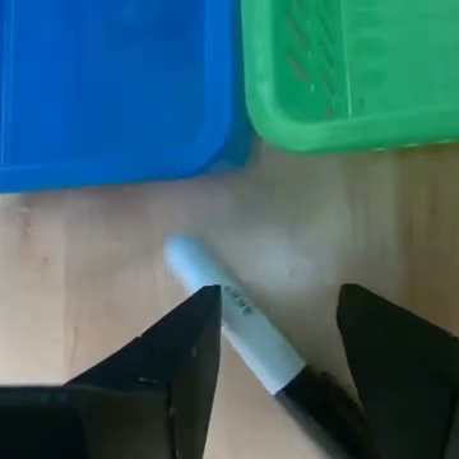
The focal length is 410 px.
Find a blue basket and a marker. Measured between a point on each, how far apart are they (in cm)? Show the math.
Blue basket: pixel (75, 93), depth ≈ 13.4 cm
Marker: pixel (305, 389), depth ≈ 10.6 cm
Gap in the image plane ≈ 11.1 cm
Depth gap = 13.4 - 10.6 = 2.8 cm
Total distance = √(gap in the image plane² + depth gap²) = √(11.1² + 2.8²) = 11.4 cm
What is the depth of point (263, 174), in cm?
11.6
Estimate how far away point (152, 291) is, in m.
0.125
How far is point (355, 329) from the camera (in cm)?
9.6
